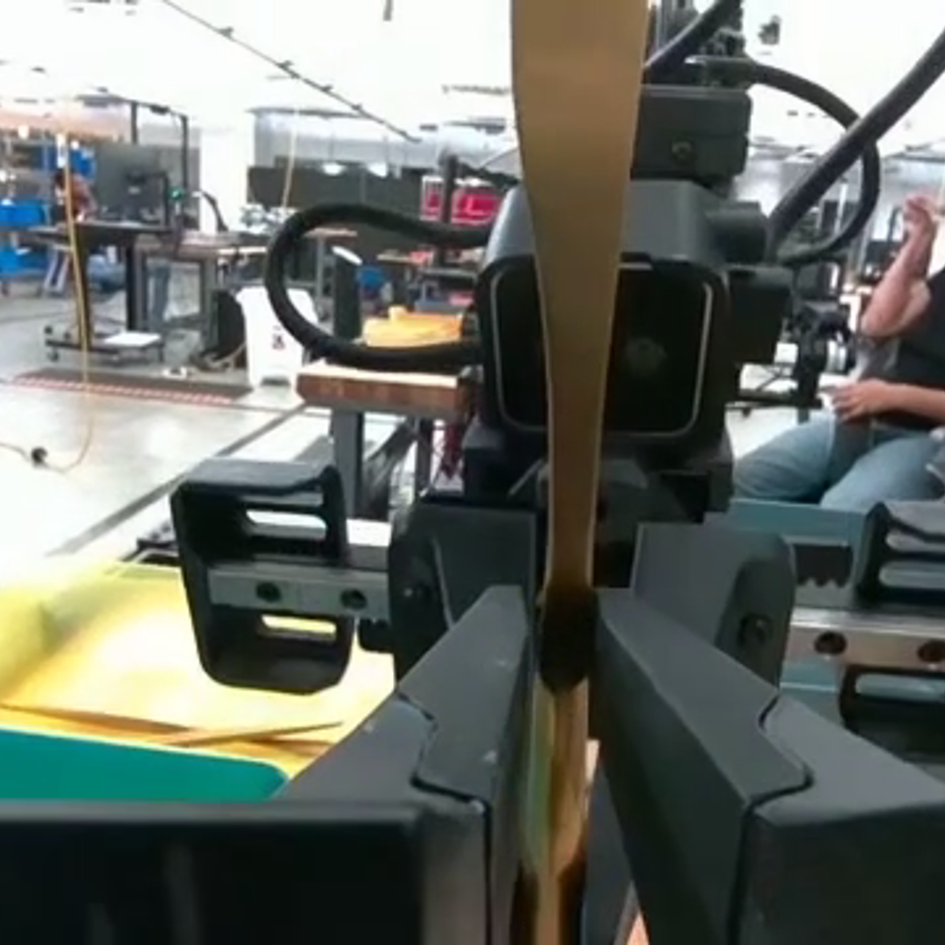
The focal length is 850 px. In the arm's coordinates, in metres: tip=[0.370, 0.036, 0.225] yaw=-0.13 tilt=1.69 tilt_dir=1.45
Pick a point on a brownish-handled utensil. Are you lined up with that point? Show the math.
Brownish-handled utensil: pixel (578, 263)
Going straight down, the gripper lands at: (567, 627)
Gap right in the picture: about -0.005 m
Gap up in the picture: about -0.010 m, after correcting for the viewing angle (in raw pixels, the point is above the landing spot)
Picture right, in the arm's axes = (cos(yaw), sin(yaw)) = (cos(-0.13), sin(-0.13)) = (0.992, -0.130)
Picture up, in the arm's axes = (-sin(yaw), cos(yaw)) = (0.130, 0.992)
Move = gap right * picture right + gap up * picture up = -0.005 * (0.992, -0.130) + (-0.010) * (0.130, 0.992) = (-0.006, -0.009) m
Goal = tip + move = (0.370, 0.036) + (-0.006, -0.009) = (0.364, 0.027) m
Length of the move = sqrt((-0.006)^2 + (-0.009)^2) = 0.011 m
Lined up (within 0.02 m)? 0.011 < 0.02, so yes
